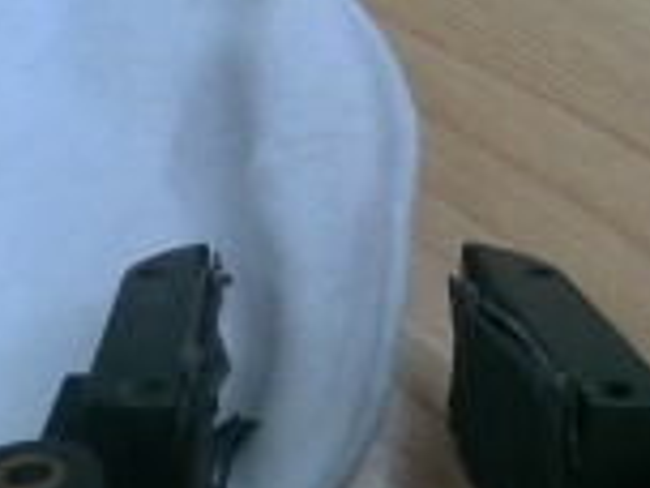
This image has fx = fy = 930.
### In this image, is the spot at x=558, y=169 over 20 cm away from the camera? Answer yes or no.
No

### Verify: the spot at x=528, y=301 has smaller depth from the camera than the spot at x=609, y=250. Answer yes or no.
Yes

### How far off is the spot at x=14, y=186 from whoever took this picture in centimetres?
12 cm

### Is the gap between the camera and the spot at x=570, y=151 smaller than 20 cm? Answer yes or no.
Yes

### how far apart the spot at x=14, y=186 and the spot at x=352, y=113
Report lengths in centimetres.
5 cm

### is the spot at x=352, y=113 nearer to camera compared to the spot at x=331, y=361
Answer yes or no.
No

